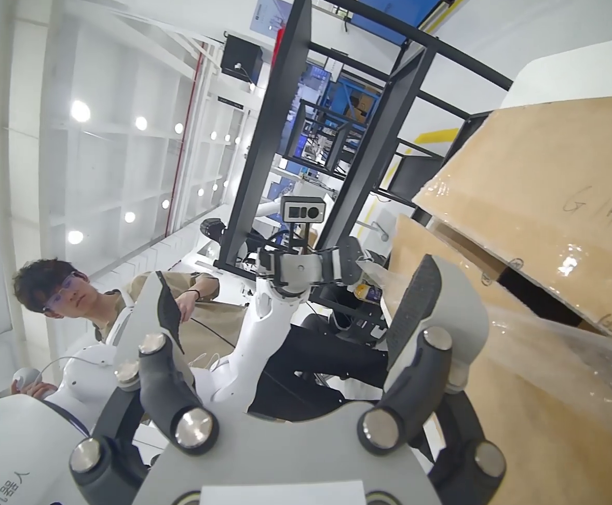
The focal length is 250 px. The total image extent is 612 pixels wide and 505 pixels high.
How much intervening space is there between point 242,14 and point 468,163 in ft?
12.053

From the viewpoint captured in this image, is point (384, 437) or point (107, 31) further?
point (107, 31)

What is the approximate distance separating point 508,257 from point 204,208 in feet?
19.694

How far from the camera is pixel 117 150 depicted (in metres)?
3.723

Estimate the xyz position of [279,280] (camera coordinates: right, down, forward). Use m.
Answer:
(-0.038, 0.042, 0.337)

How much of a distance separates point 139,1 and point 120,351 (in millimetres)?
4103

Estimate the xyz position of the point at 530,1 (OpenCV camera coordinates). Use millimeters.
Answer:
(1362, -1511, 1300)

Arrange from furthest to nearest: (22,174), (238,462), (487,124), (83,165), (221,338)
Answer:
(83,165)
(22,174)
(221,338)
(487,124)
(238,462)

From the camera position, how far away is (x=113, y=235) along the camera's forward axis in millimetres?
4353

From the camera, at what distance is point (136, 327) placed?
87 mm

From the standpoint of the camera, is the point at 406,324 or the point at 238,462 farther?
the point at 406,324

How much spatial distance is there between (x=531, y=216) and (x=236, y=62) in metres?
3.909

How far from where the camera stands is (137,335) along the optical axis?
84mm

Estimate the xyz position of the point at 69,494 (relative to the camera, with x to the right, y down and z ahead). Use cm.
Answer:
(-28.1, 28.9, 26.5)

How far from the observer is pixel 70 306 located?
2.402ft

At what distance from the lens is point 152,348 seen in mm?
74

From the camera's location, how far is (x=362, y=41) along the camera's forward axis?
9.458 ft

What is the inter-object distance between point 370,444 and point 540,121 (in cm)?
25.2

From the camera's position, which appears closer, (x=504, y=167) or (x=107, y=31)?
(x=504, y=167)

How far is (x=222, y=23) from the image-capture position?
269.8cm

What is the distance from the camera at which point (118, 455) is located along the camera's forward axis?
60 millimetres

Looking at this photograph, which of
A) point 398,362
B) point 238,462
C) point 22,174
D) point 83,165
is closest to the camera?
point 238,462

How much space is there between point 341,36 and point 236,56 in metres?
1.321
